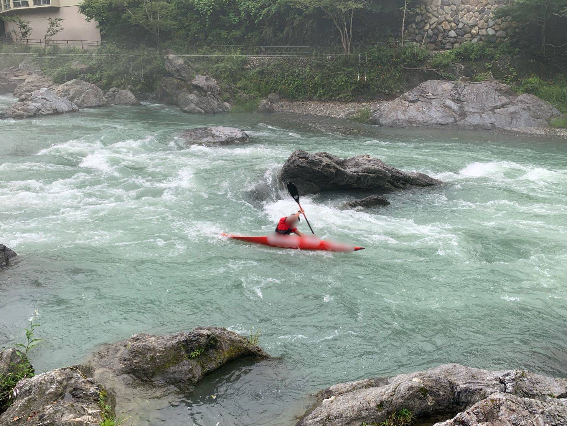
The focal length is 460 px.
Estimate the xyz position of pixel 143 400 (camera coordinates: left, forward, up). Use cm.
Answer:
(143, 473, -190)

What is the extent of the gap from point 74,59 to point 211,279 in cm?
2767

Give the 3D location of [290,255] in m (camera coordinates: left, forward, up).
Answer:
(-0.14, 8.72, -0.79)

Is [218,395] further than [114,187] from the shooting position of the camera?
No

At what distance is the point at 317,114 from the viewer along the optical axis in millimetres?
24235

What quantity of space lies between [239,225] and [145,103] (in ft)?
62.4

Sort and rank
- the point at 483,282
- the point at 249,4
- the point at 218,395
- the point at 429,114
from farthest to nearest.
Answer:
the point at 249,4, the point at 429,114, the point at 483,282, the point at 218,395

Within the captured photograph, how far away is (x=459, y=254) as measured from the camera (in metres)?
8.65

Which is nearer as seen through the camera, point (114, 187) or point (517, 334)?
point (517, 334)

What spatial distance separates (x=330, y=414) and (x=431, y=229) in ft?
20.6

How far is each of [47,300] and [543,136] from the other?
63.4ft

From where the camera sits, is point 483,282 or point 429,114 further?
point 429,114

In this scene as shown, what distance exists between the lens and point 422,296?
7.26 m

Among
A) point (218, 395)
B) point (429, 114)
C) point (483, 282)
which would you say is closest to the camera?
point (218, 395)

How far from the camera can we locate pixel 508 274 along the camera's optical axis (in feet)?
25.9

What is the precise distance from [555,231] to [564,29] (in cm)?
1852

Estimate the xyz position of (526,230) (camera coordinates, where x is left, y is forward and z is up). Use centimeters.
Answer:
(-505, 966, -36)

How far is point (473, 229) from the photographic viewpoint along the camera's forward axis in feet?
31.9

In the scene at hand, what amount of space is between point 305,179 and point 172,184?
3.66 m

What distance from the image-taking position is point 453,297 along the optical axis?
7.26 m

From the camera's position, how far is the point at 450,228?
9809 mm

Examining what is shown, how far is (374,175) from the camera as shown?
1194cm

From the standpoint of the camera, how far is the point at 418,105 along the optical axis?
22.0m
